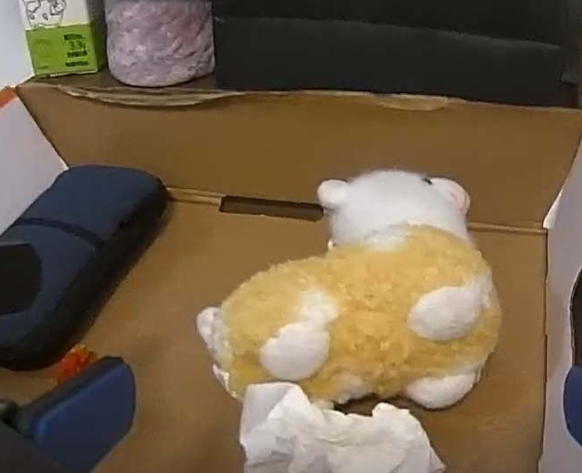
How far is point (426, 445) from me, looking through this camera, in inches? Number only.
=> 8.0
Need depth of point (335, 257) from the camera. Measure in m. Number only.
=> 0.232
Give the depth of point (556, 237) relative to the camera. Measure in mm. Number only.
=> 294
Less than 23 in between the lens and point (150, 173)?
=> yes
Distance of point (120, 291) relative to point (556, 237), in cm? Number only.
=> 21.0
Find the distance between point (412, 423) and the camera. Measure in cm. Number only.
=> 20.6
